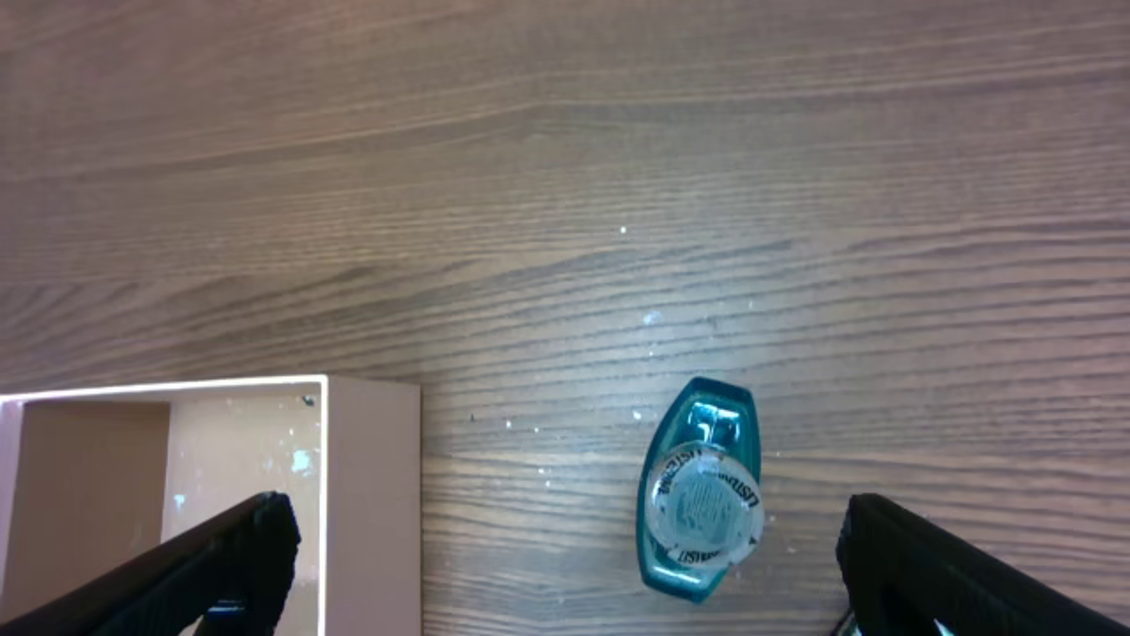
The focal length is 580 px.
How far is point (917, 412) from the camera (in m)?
0.300
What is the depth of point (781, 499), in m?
0.306
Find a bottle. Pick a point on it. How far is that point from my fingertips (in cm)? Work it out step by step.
Where the fingertips would meet: at (558, 526), depth ≈ 9.5 cm
Bottle: at (700, 511), depth ≈ 17.5 cm
Ahead = object depth − fingertip depth = 17.5 − 9.5 = 8.0 cm
Right of the fingertips ≈ 4.3 cm
Down from the fingertips ≈ 2.5 cm
Total distance = √(ahead² + right² + down²) = √(8.0² + 4.3² + 2.5²) = 9.4 cm
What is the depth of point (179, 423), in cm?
38.4
